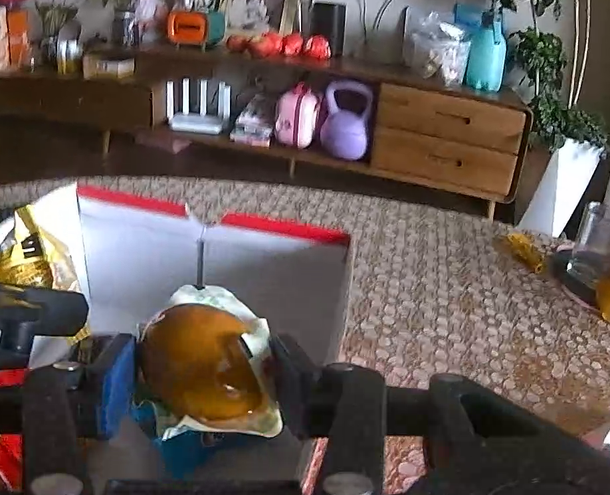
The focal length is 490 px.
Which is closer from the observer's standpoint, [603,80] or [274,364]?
[274,364]

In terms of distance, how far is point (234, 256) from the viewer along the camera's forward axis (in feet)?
1.08

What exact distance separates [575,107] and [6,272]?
1.73 metres

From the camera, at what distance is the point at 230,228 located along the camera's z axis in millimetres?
321

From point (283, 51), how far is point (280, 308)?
1.52m

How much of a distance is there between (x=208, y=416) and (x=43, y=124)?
2.52 metres

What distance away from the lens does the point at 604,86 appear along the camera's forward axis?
1459mm

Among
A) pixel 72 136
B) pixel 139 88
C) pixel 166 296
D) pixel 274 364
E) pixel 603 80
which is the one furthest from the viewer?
pixel 72 136

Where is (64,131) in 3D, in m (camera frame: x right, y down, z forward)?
(-1.136, -0.558, 2.130)

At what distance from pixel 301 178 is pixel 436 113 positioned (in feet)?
1.87

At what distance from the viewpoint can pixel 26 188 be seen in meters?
0.56

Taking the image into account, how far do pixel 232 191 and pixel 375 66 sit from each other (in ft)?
4.05

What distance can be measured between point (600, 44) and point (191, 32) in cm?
150.4

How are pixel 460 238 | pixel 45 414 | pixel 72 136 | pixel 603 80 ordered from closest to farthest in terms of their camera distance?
pixel 45 414 → pixel 460 238 → pixel 603 80 → pixel 72 136

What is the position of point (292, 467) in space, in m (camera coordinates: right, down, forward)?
(-0.003, 0.126, 0.267)

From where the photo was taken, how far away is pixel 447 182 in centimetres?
160.7

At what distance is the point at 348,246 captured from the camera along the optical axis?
1.018 feet

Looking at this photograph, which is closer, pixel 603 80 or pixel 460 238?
pixel 460 238

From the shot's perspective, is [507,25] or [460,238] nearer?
[460,238]

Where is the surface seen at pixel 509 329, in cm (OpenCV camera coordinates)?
(18.9, 7.4, 42.2)

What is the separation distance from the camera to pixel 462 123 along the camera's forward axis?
1.50m

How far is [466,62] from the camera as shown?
1.50 meters

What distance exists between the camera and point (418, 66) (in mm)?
1519
